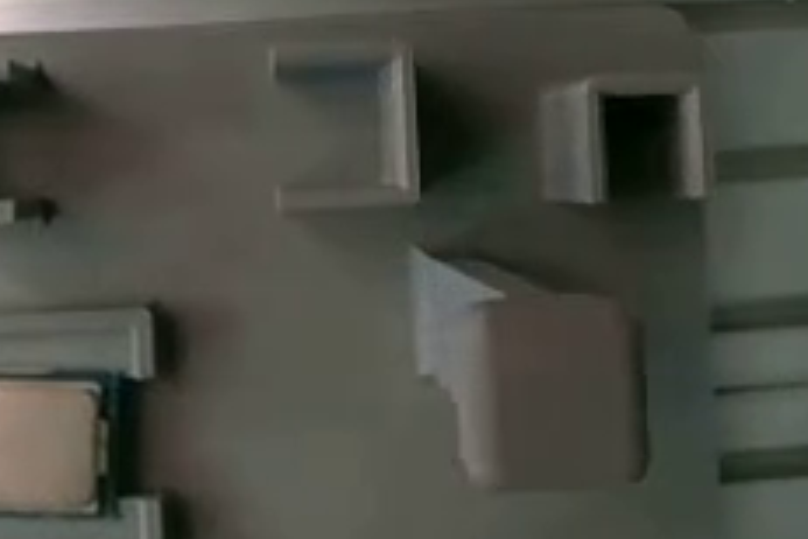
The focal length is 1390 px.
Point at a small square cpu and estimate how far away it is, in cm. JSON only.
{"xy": [40, 428], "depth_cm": 34.3}
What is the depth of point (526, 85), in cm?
36.2
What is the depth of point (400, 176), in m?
0.32
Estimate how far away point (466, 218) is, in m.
0.36
